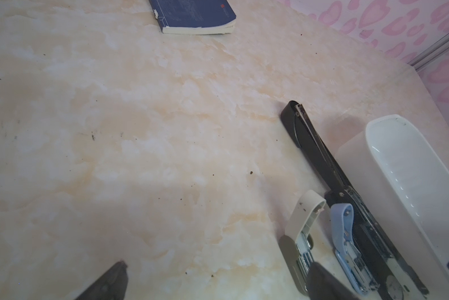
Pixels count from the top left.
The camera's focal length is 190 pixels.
The blue book relative to the end effector axis, up/down, as seen from the wrist camera? I need it in mm.
Up: 152 mm
how much do we shift the wrist sideways to center the fingers on the white tray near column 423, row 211
I need it in mm.
Right: 359 mm
Horizontal alignment with the blue book requires moving which way, left or right?
Left
